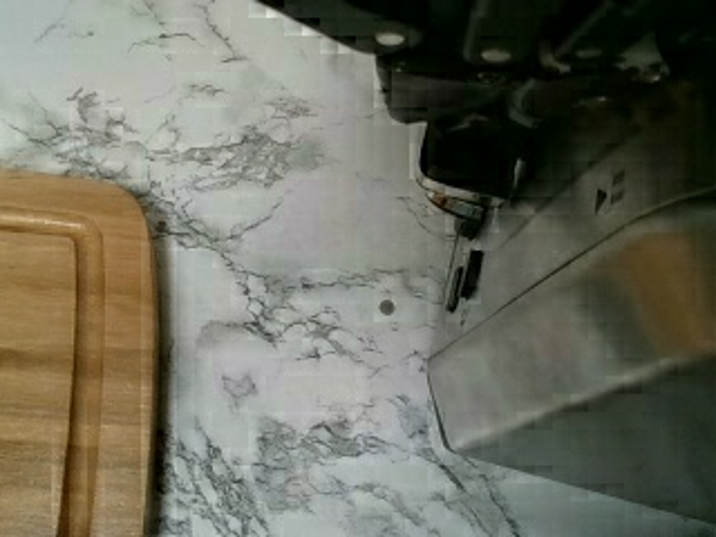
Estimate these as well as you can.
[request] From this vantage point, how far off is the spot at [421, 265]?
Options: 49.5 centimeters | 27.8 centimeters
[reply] 27.8 centimeters
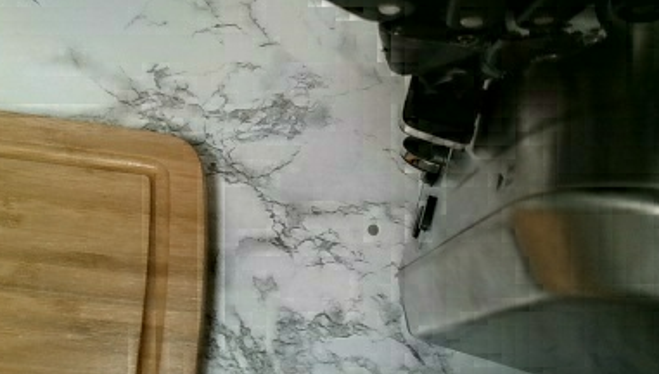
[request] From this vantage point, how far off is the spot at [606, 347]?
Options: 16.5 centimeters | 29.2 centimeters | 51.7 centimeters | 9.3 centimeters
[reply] 16.5 centimeters
